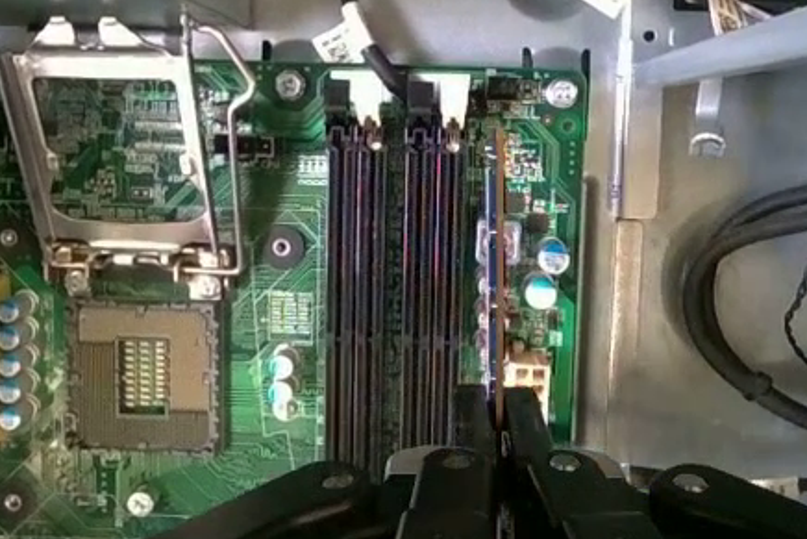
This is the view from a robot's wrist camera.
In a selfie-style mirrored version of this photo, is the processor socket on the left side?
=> no
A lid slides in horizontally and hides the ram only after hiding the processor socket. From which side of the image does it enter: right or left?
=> left
